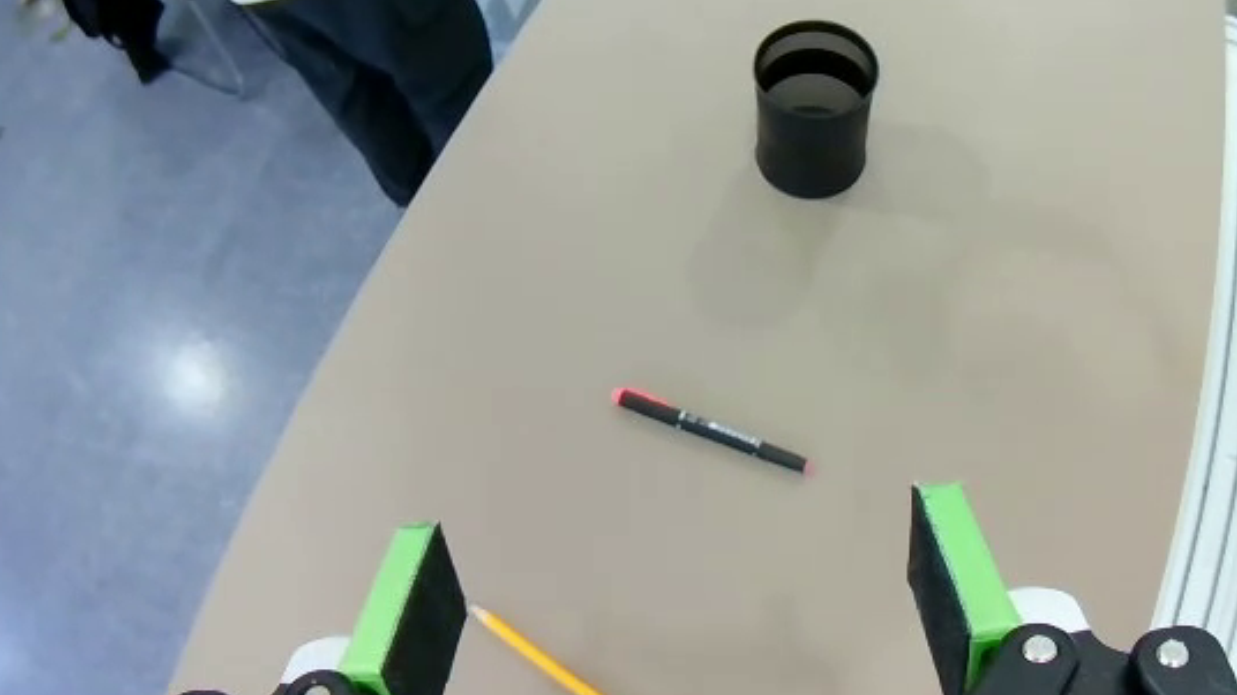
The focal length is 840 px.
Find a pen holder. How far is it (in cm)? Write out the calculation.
Pixel: (813, 68)
Edges: (815, 21), (815, 197)
Size in pixels = 197 - 21 = 176 px
Physical size: about 12.5 cm
Depth = focal length * physical size / size in pixels = 840 * 12.5 / 176 = 59.7 cm
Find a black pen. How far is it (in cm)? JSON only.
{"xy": [638, 402], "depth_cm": 54.1}
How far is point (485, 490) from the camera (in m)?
0.54
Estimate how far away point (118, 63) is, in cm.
221.1
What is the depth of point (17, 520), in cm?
160.4
